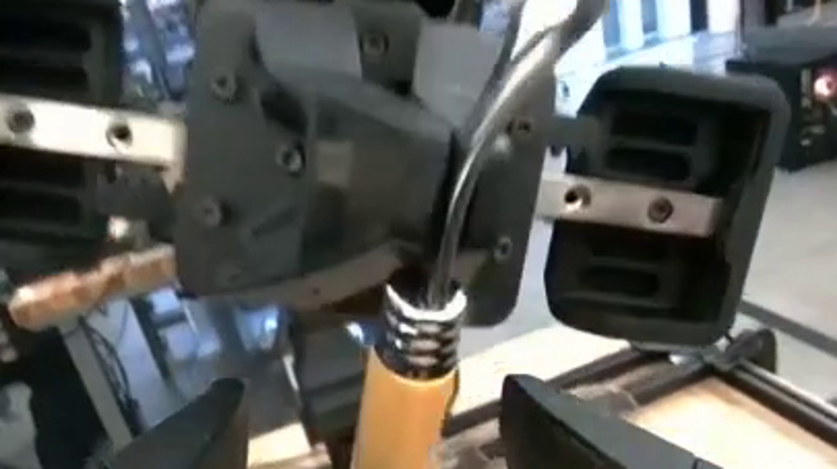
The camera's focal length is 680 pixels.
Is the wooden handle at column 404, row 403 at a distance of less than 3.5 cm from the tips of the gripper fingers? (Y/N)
Y
